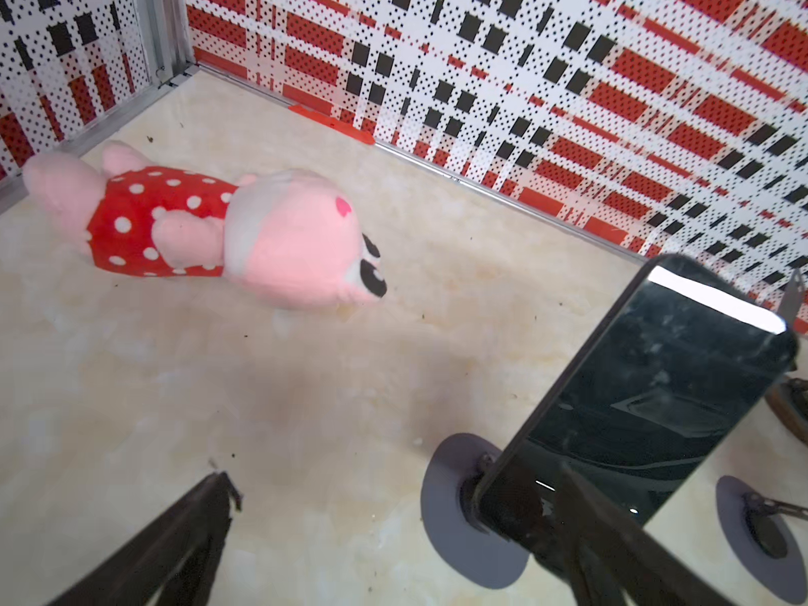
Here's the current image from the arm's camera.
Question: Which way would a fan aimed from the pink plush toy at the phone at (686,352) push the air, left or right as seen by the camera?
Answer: Right

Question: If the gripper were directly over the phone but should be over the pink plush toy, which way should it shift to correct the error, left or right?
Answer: Left

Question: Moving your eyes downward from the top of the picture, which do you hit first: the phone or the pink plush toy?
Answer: The pink plush toy

